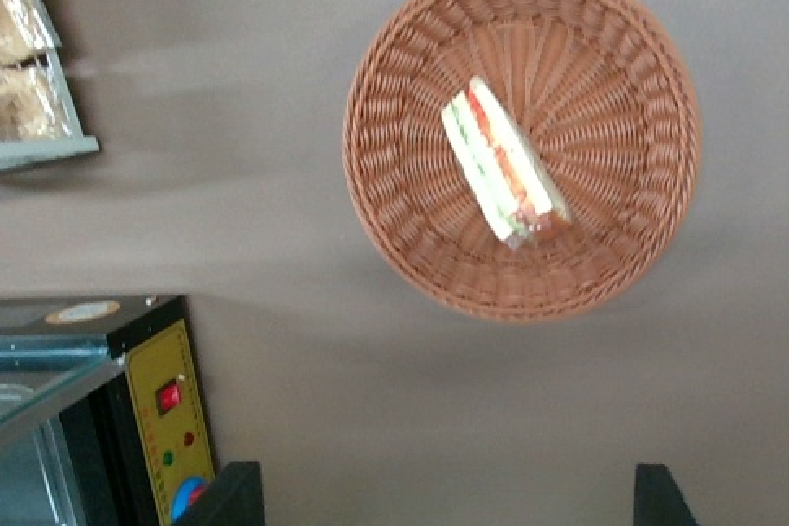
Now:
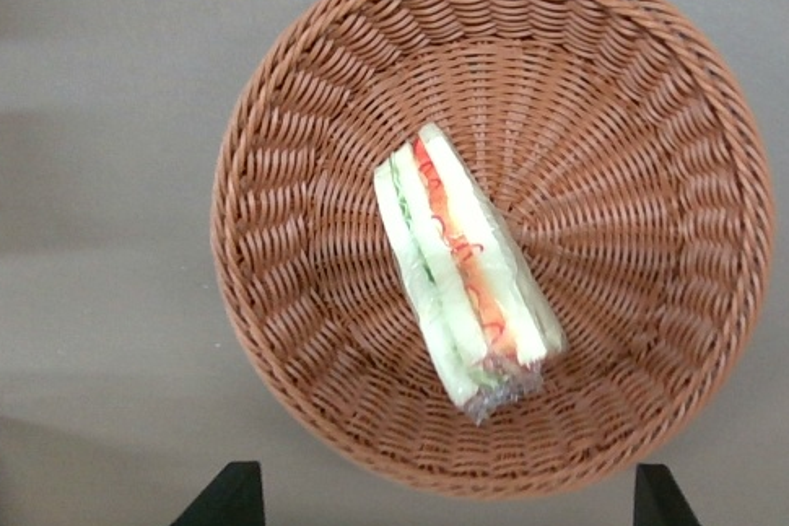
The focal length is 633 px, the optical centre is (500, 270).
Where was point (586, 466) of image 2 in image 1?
[588, 296]
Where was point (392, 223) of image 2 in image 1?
[456, 141]
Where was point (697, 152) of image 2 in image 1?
[650, 84]
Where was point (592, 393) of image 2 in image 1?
[593, 253]
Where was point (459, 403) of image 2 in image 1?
[502, 239]
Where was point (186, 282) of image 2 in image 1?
[319, 195]
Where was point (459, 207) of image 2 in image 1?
[497, 127]
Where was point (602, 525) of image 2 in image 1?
[607, 350]
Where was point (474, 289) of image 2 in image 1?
[508, 174]
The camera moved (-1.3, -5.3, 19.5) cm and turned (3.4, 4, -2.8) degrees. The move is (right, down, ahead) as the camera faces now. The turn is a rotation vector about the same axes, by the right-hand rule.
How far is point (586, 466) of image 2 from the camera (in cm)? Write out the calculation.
Same point in image 1: (588, 296)
Lens distortion: small
Without the rotation = (588, 296) rotated by (-3.4, -4, 2.8) degrees = (541, 337)
Parallax in y = 337 - 466 = -129 px
Pixels from centre = 337 - 270 = 67 px
Depth = (focal length * move down - pixels from centre * move ahead) / parallax = (633 * (-5.3) - 67 * 19.5) / (-129) = (-3354.9 - 1306.5) / (-129) = -4661.4 / (-129) = 36.1 cm
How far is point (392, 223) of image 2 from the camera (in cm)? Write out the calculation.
Same point in image 1: (456, 141)
Lens distortion: small
Without the rotation = (456, 141) rotated by (-3.4, -4, 2.8) degrees = (417, 176)
Parallax in y = 176 - 223 = -47 px
Pixels from centre = 176 - 270 = -94 px
Depth = (focal length * move down - pixels from centre * move ahead) / parallax = (633 * (-5.3) - (-94) * 19.5) / (-47) = (-3354.9 - (-1833)) / (-47) = -1521.9 / (-47) = 32.4 cm
